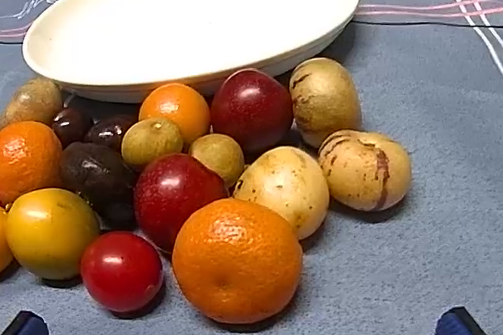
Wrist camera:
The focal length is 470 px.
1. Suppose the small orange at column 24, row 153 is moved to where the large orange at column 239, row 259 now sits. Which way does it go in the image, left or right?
Right.
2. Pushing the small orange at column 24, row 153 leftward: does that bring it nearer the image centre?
No.
